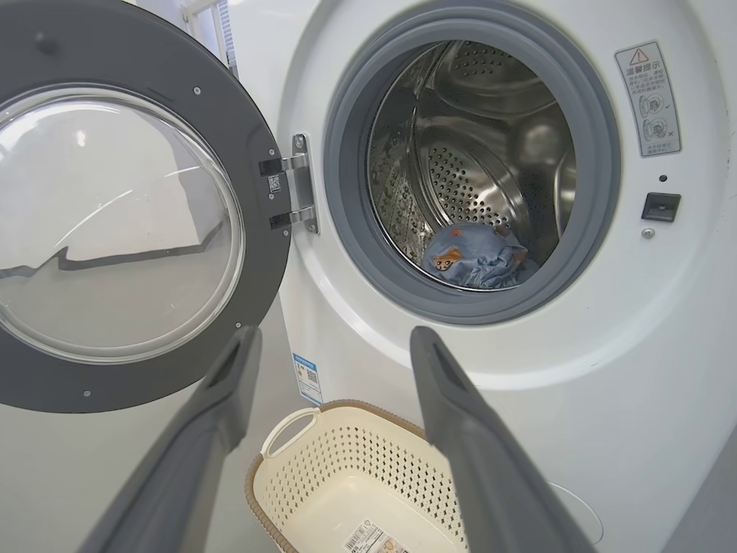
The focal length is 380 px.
[request] Which is the more distant of point (605, 513) and point (712, 75)?
[reply] point (605, 513)
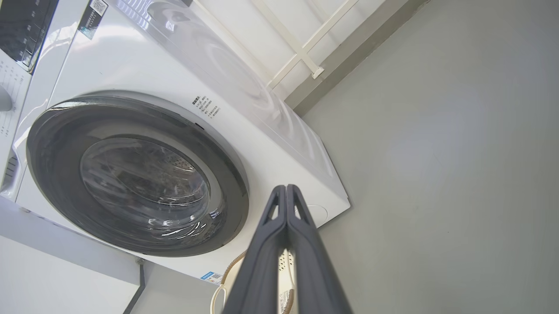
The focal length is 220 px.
[request] Which is the more distant of point (300, 75) and point (467, 294)?
[reply] point (300, 75)
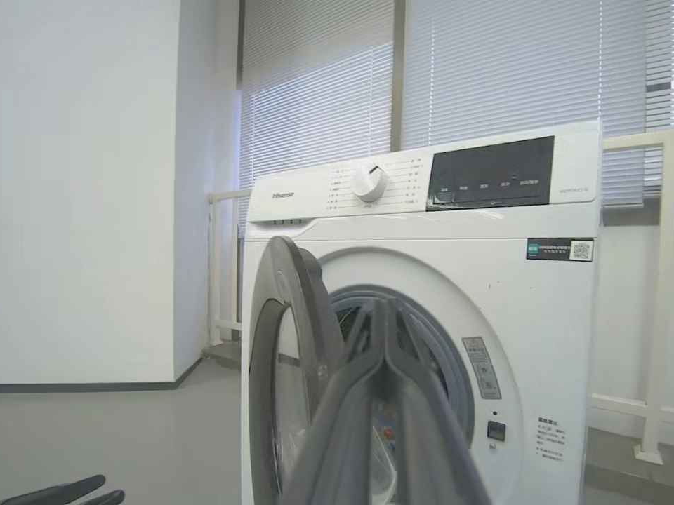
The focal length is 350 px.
[request] Which is the more distant of point (293, 202) and point (568, 359)?
[reply] point (293, 202)
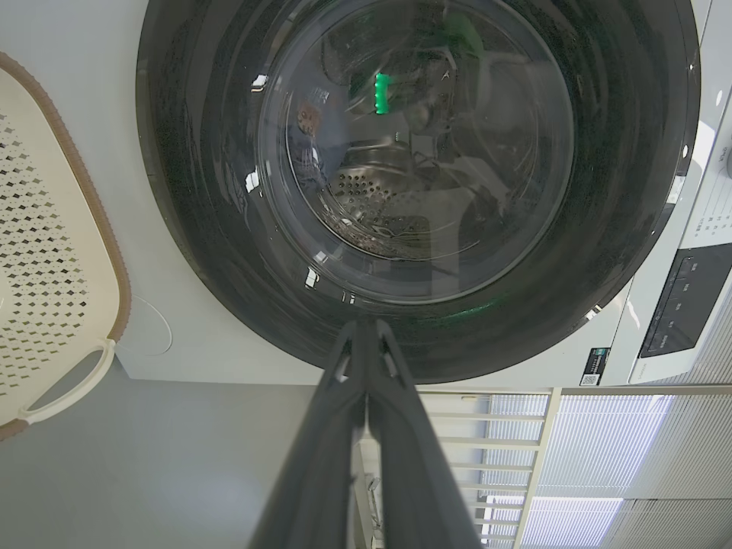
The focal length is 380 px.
[request] Which is the more distant of point (678, 297) and point (161, 82)?
[reply] point (678, 297)
